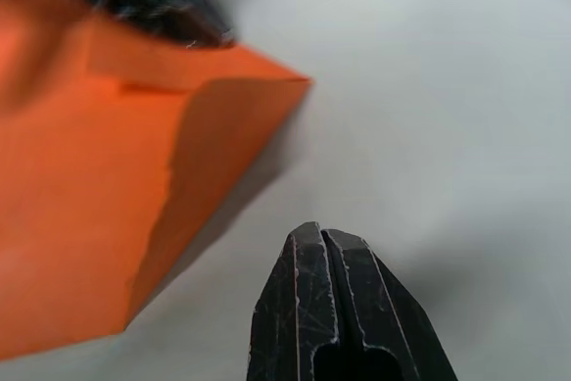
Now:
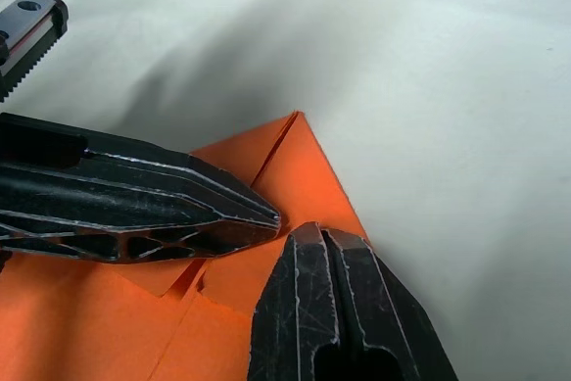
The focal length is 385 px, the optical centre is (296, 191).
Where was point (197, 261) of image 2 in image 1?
moved
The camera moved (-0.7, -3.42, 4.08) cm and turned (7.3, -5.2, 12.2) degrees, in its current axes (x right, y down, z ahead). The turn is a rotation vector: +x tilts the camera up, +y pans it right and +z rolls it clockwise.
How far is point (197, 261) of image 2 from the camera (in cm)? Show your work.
Same point in image 1: it moved, so can't triangulate
Depth ~ 10.7 cm
